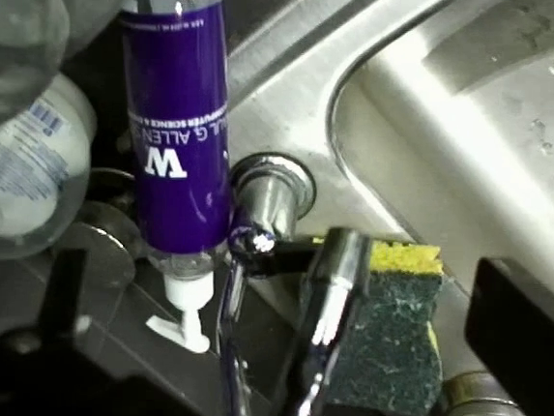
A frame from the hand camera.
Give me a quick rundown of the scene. This is a close view of a sink area, with a stainless steel basin at the upper right and shiny metal fixtures in the middle. A labelled pump bottle and another container sit on the left, and a scrubbing sponge is near the basin edge. Dark gripper parts show at the edges of the frame.
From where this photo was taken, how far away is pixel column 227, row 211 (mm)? 358mm
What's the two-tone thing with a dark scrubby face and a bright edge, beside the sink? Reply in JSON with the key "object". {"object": "sponge"}
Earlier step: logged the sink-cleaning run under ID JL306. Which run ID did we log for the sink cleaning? The sink-cleaning run was logged under ID JL306.
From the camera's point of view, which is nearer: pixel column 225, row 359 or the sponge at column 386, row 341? Pixel column 225, row 359
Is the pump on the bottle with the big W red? No, it's white.
